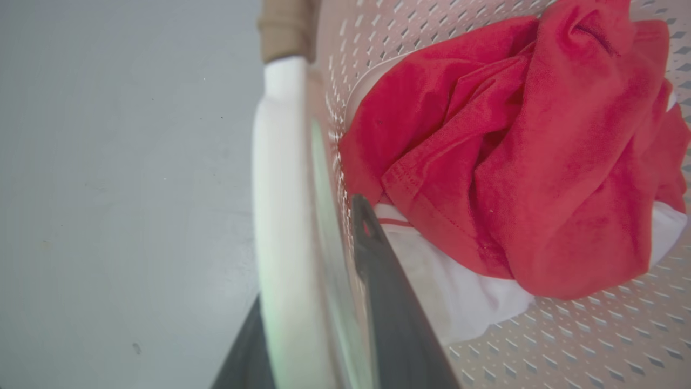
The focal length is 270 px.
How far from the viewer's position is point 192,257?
0.252 metres

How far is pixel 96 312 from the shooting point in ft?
0.904

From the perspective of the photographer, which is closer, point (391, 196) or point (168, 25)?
point (391, 196)

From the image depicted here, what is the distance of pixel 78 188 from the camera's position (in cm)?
26.3

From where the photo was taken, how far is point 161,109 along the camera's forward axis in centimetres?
25.5

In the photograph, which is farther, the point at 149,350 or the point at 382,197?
the point at 149,350

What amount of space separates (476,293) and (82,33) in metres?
0.439

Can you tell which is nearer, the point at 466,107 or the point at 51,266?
the point at 466,107

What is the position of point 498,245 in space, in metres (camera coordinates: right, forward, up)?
(0.102, 0.173, -0.039)

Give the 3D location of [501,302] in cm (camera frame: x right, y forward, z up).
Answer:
(10.4, 17.2, -7.7)

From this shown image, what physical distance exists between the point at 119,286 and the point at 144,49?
0.798ft

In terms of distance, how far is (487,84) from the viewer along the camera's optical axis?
177mm

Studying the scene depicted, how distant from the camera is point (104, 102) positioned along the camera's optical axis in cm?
26.3

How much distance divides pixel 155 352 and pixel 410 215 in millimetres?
294

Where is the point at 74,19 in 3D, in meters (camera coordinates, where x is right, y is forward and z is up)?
(-0.285, 0.262, 0.177)

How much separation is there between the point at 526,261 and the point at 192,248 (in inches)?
10.68

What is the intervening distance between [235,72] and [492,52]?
0.717 feet

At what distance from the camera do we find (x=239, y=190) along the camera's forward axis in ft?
0.795

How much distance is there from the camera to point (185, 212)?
249 mm

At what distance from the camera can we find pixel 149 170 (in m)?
0.252

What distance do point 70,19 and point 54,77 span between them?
0.064m
